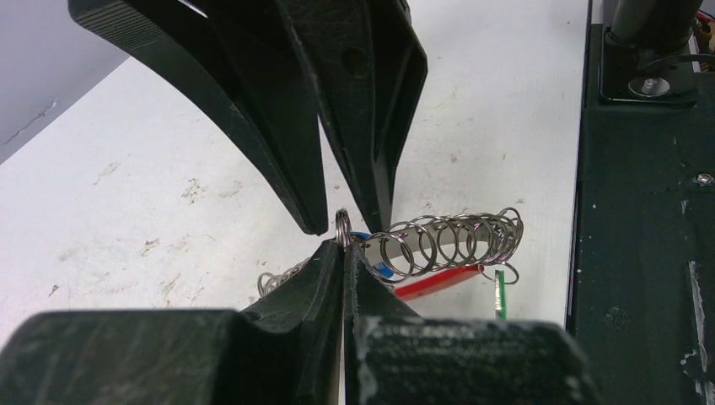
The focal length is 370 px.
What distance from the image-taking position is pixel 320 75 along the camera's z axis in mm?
113

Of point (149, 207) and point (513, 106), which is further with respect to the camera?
point (149, 207)

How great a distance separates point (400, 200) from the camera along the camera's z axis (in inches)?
12.36

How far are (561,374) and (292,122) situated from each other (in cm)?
14.1

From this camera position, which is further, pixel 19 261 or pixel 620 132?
pixel 19 261

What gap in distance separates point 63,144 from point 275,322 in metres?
0.595

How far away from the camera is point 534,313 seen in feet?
0.768

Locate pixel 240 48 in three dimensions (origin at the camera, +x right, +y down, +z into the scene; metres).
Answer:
(-0.040, -0.056, 0.127)

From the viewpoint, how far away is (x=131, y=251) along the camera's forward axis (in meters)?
0.348

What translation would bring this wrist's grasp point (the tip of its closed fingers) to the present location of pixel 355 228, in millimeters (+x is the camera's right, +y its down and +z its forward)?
(5, 1, 157)

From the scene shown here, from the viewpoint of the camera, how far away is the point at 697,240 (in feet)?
0.781

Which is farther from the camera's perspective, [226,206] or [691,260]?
[226,206]

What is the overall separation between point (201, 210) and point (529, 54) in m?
0.386

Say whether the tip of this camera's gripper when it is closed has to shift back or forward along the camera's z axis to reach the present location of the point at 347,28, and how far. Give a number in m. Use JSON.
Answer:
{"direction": "back", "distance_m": 0.050}

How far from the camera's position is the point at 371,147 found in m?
0.131

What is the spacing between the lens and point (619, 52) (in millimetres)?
354

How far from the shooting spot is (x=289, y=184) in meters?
0.151

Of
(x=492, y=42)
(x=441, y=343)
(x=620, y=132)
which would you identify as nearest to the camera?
(x=441, y=343)

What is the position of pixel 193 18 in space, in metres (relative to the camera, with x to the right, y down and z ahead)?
(-0.050, -0.058, 0.111)

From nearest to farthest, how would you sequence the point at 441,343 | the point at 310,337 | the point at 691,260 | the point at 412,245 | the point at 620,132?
the point at 441,343
the point at 310,337
the point at 412,245
the point at 691,260
the point at 620,132

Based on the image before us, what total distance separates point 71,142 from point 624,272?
64.6 centimetres

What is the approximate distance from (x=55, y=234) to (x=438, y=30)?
0.507 meters

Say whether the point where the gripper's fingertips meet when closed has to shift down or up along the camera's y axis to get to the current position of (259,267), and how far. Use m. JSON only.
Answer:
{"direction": "down", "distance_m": 0.034}

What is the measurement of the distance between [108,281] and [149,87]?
0.347 m

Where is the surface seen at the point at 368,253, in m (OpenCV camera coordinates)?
(0.005, 0.019, 0.149)

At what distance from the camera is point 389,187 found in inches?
6.32

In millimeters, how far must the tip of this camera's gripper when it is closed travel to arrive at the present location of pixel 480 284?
144
